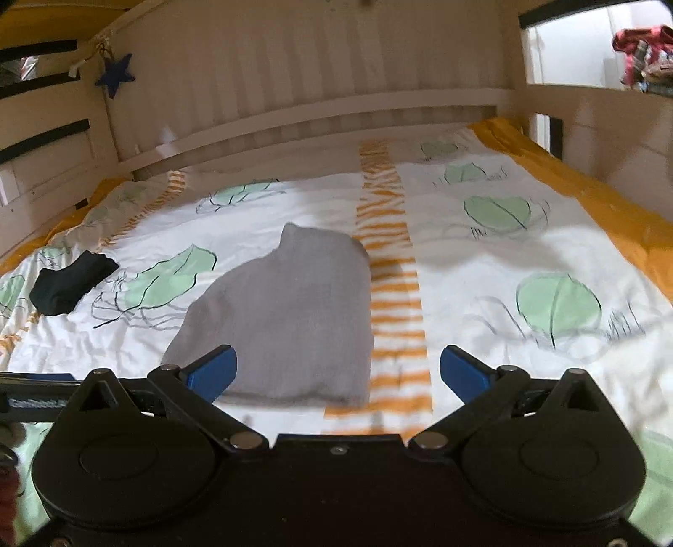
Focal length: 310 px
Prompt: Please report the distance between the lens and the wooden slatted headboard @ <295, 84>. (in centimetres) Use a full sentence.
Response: The camera is separated from the wooden slatted headboard @ <295, 84> by 105.5 cm.

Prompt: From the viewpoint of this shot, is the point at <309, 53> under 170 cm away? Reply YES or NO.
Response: YES

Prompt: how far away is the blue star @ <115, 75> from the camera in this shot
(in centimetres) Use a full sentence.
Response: Relative to the camera, the blue star @ <115, 75> sits at a depth of 97.7 cm.

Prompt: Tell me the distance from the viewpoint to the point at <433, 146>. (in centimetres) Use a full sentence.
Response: The camera sees the point at <433, 146> at a depth of 94.2 cm.

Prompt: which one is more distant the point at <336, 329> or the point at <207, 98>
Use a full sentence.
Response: As for the point at <336, 329> and the point at <207, 98>, the farther away is the point at <207, 98>.

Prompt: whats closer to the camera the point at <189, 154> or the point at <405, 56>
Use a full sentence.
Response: From the camera's viewpoint, the closer of the point at <189, 154> and the point at <405, 56> is the point at <405, 56>.

